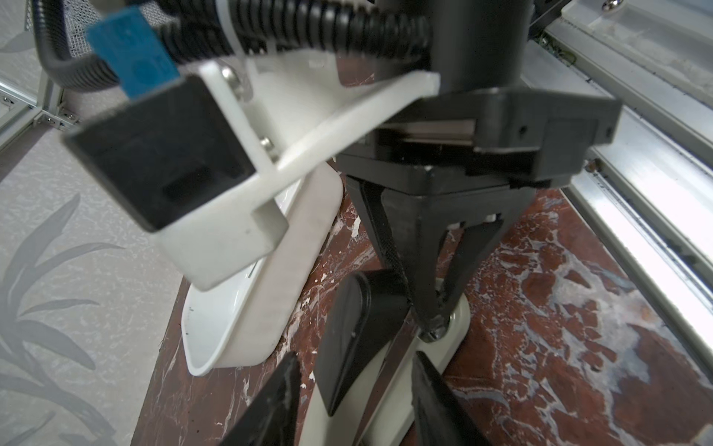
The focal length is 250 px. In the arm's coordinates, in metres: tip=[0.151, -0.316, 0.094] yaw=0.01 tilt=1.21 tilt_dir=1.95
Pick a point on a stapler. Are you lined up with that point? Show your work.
Stapler: at (358, 328)
Where the gripper would land if lowered straight down: (453, 378)
Gap right in the picture ≈ -0.005 m
Gap up in the picture ≈ 0.015 m
Picture right, in the arm's axes = (cos(yaw), sin(yaw)) = (cos(0.01), sin(0.01)) = (1.000, 0.010)
Picture up, in the arm's axes = (-sin(yaw), cos(yaw)) = (-0.010, 1.000)
Move = gap right × picture right + gap up × picture up = -0.005 × (1.000, 0.010) + 0.015 × (-0.010, 1.000) = (-0.005, 0.015) m
Target = tip + move = (0.151, -0.316) + (-0.005, 0.015) = (0.146, -0.301) m
Distance to move = √((-0.005)² + 0.015²) = 0.016 m
Lined up (within 0.02 m)? 0.016 < 0.02, so yes
